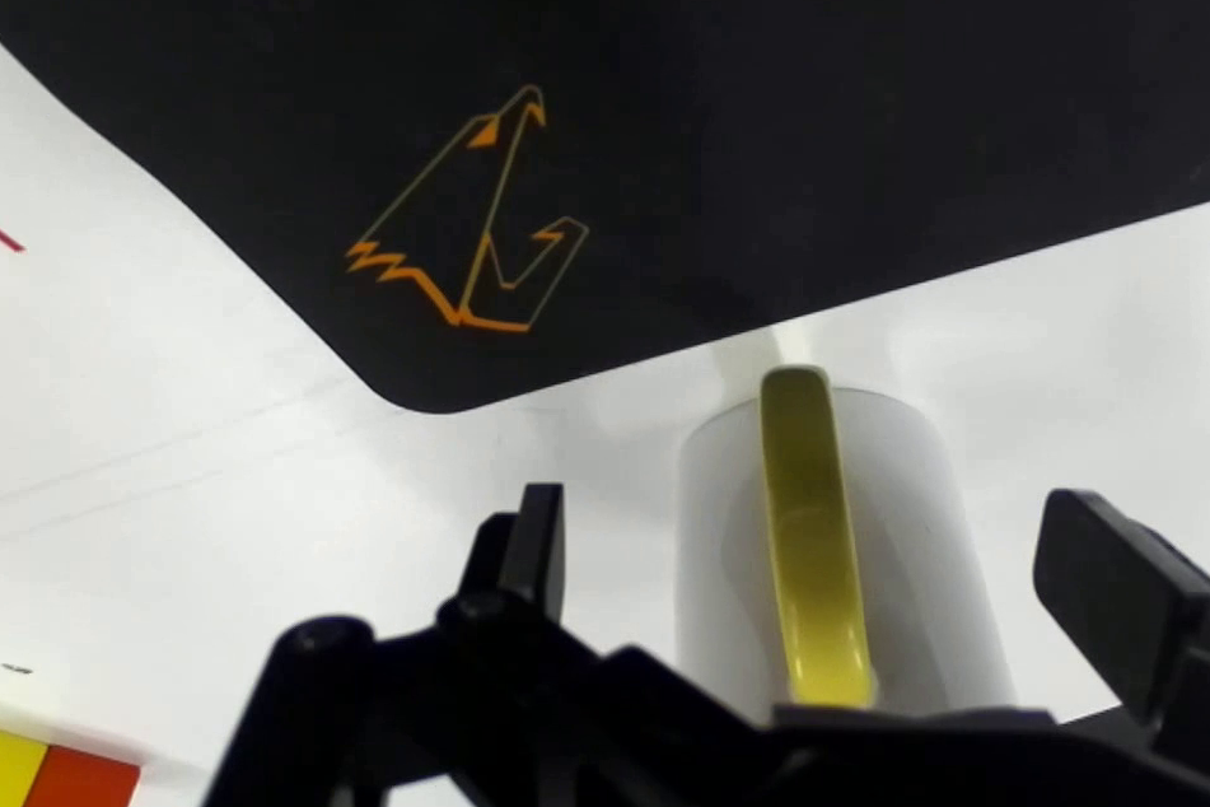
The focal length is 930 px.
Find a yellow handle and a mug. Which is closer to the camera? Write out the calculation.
Yellow handle: at (812, 522), depth ≈ 17.3 cm
Mug: at (718, 535), depth ≈ 21.7 cm
Comparison: 17.3 < 21.7
Answer: yellow handle
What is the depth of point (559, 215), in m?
0.20
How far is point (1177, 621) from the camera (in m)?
0.12
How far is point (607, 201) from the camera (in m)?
0.19
